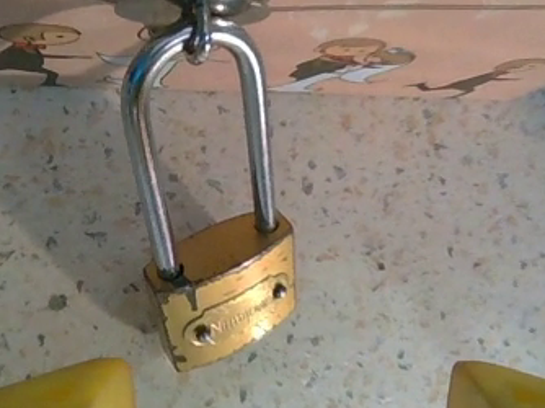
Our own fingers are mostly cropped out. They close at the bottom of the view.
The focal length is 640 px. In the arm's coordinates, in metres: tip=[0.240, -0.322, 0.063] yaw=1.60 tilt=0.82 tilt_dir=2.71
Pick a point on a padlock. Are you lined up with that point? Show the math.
Padlock: pixel (221, 284)
Where the gripper would land, going straight down: (208, 374)
Offset right in the picture: about -0.002 m
Offset up in the picture: about 0.017 m
Picture right, in the arm's axes = (cos(yaw), sin(yaw)) = (cos(1.60), sin(1.60)) = (-0.029, 1.000)
Picture up, in the arm's axes = (-sin(yaw), cos(yaw)) = (-1.000, -0.029)
Move = offset right * picture right + offset up * picture up = -0.002 * (-0.029, 1.000) + 0.017 * (-1.000, -0.029) = (-0.017, -0.002) m
Target = tip + move = (0.240, -0.322) + (-0.017, -0.002) = (0.223, -0.324) m
Distance to move = sqrt((-0.017)^2 + (-0.002)^2) = 0.017 m
Lined up (within 0.02 m)? 0.017 < 0.02, so yes
